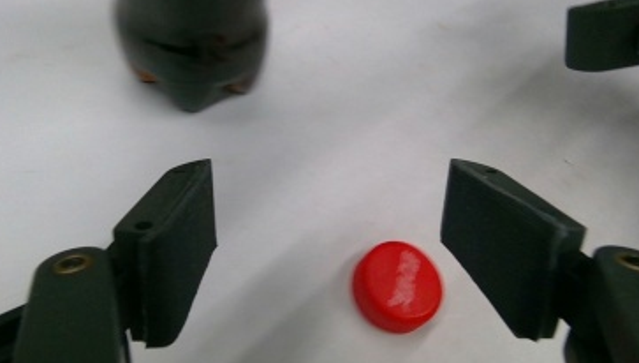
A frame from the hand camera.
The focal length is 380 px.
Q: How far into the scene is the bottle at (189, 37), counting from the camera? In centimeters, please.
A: 13.3 cm.
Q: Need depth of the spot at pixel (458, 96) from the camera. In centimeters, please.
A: 21.4 cm.
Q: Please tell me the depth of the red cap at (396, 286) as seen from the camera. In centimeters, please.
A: 12.8 cm.
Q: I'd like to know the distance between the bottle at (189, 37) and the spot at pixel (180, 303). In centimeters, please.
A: 9.7 cm.
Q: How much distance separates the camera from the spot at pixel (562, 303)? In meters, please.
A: 0.073 m.
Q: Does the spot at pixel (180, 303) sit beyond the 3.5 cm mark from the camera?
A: Yes.
